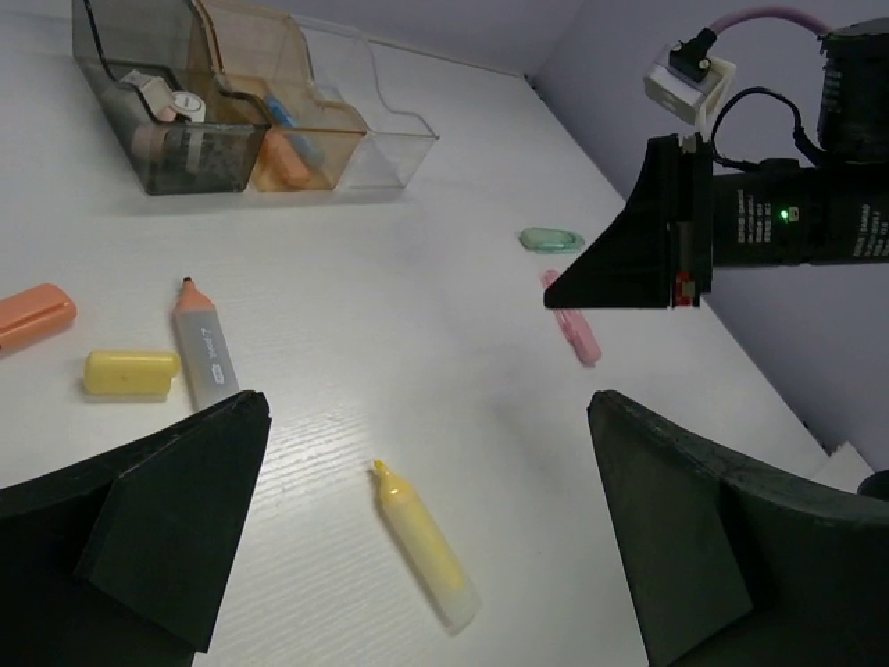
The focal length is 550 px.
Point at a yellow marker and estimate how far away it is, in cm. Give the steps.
Position in the image: (406, 513)
Edge pixels: (377, 461), (469, 621)
Size in pixels = √((469 − 377)² + (621 − 461)²) = 185 px
Actual size ≈ 10.5 cm
Depth = focal length × actual size / size in pixels = 550 × 10.5 / 185 = 31.2 cm
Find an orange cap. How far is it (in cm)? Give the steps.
Position in the image: (38, 311)
Edge pixels: (24, 292), (40, 335)
Size in pixels = √((40 − 24)² + (335 − 292)²) = 46 px
Actual size ≈ 2.3 cm
Depth = focal length × actual size / size in pixels = 550 × 2.3 / 46 = 27.5 cm
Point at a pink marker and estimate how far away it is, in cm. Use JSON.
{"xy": [575, 327], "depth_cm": 51.8}
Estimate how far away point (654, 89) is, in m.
0.32
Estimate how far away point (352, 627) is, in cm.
27.5
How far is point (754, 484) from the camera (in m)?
0.08
